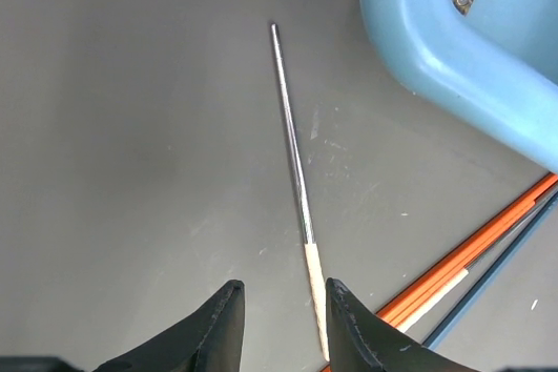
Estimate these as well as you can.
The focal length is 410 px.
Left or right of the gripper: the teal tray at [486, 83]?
Right.
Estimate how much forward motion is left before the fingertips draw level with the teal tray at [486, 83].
0.8 in.
